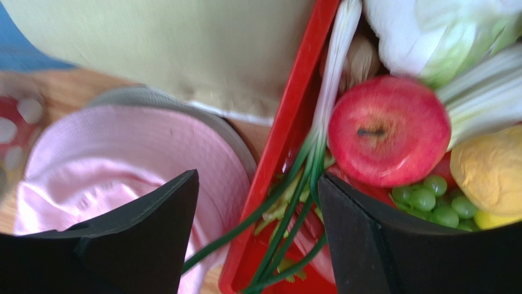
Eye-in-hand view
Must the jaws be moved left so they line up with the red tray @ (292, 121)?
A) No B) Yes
A) No
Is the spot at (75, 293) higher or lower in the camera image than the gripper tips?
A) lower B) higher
A) lower
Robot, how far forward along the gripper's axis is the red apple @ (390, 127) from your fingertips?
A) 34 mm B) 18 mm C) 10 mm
A) 34 mm
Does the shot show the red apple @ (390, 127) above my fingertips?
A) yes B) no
A) yes
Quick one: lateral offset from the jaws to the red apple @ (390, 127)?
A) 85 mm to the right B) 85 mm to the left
A) 85 mm to the right
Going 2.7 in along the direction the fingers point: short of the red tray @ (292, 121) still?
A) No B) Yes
A) No
